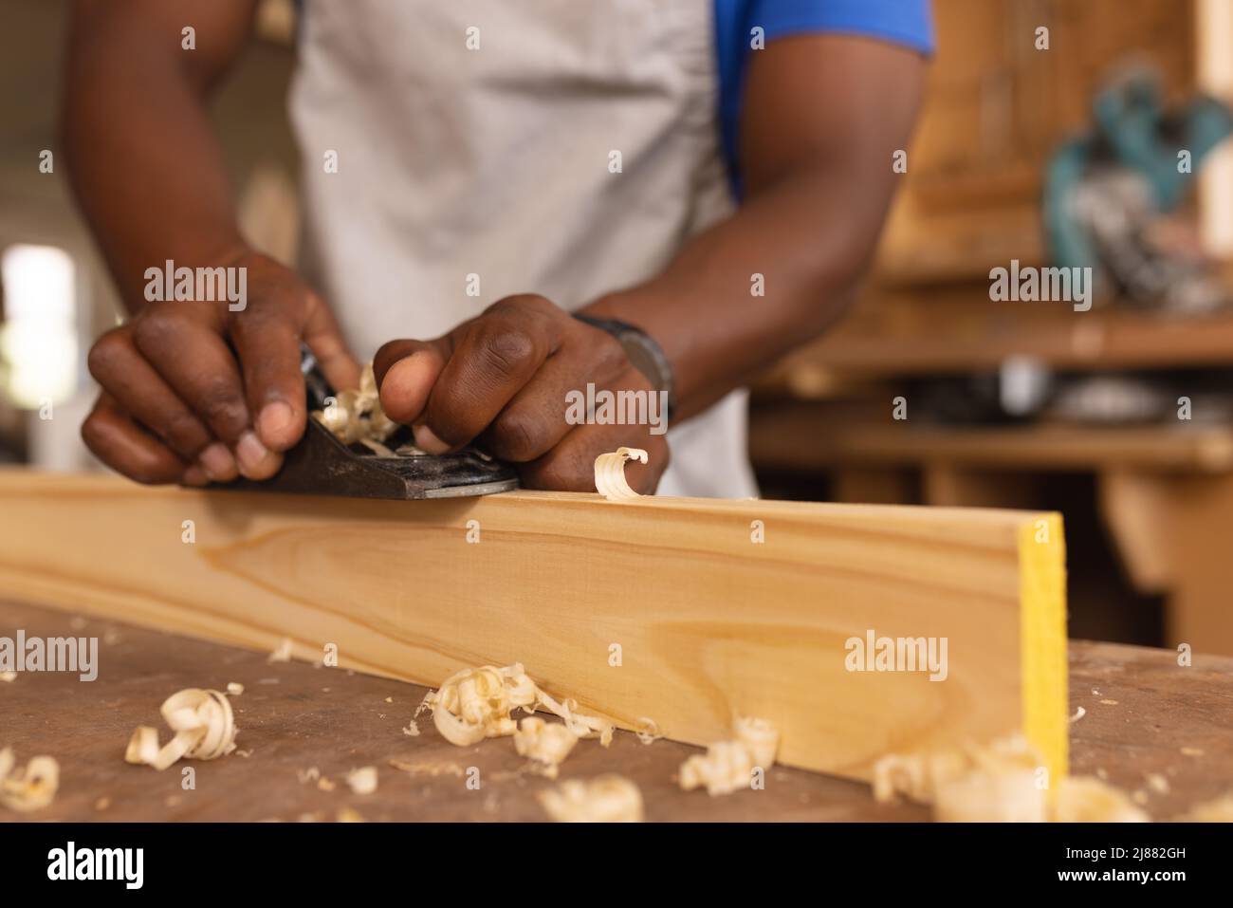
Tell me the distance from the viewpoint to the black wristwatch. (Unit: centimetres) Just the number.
87.3

